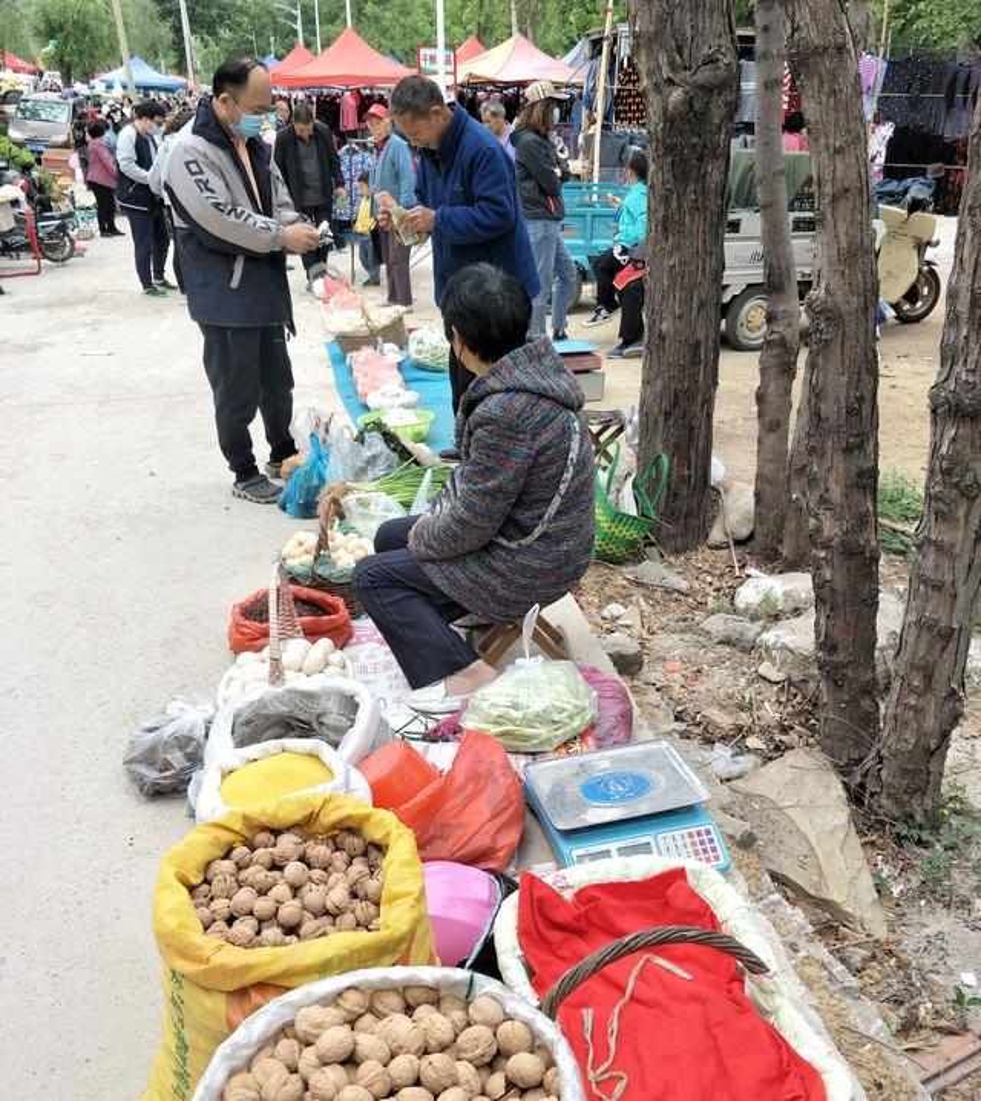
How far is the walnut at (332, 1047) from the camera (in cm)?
148.1
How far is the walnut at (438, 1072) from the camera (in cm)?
144.8
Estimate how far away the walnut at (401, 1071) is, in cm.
144.4
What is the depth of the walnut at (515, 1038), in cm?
152.4
